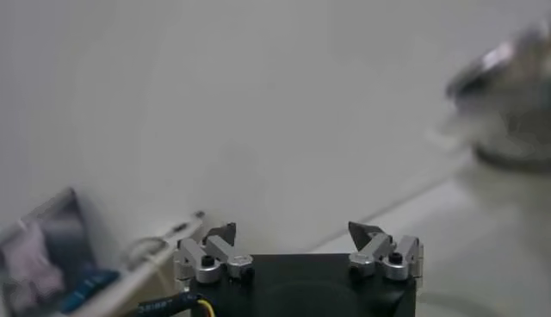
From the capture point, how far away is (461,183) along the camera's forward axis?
0.30 m

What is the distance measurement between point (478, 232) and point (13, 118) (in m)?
1.07

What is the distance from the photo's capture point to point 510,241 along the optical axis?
0.36 metres

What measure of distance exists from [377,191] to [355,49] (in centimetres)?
31.2

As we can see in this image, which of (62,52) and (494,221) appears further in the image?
(62,52)

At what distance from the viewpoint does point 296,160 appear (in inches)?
25.80

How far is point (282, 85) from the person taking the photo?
2.065 feet

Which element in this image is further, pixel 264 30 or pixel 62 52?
pixel 62 52

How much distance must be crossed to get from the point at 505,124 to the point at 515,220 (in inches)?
9.99

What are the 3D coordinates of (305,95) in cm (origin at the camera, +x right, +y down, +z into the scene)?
(6.0, -14.6, 62.6)

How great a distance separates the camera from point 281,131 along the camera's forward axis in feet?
2.13

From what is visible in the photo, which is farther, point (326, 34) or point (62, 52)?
point (62, 52)

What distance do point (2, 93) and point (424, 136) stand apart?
3.432ft

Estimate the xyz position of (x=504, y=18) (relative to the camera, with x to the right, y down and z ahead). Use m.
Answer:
(0.435, -0.274, 0.540)

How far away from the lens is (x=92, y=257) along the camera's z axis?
75.4 centimetres

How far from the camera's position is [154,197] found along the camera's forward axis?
0.73m

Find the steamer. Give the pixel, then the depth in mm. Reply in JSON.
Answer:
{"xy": [509, 103], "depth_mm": 208}

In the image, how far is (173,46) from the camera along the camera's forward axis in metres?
0.65
